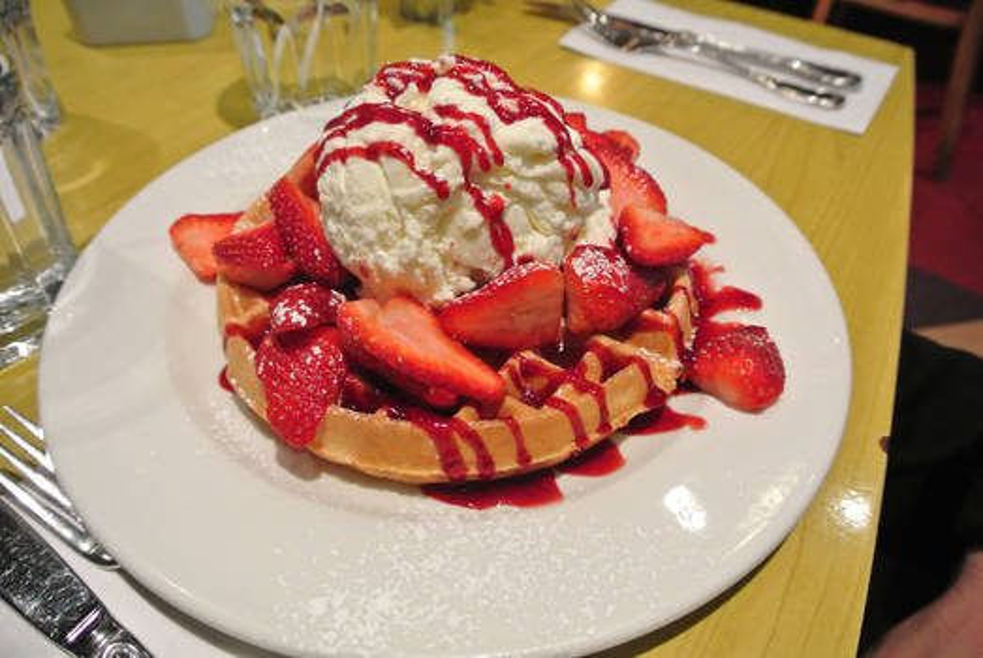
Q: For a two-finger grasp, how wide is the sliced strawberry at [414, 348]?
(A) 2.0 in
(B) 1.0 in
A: B
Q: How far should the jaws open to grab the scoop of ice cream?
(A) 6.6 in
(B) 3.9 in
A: B
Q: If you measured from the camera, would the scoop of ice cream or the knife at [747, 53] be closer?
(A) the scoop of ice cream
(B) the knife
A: A
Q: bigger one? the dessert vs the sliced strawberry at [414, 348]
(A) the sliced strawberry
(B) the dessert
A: B
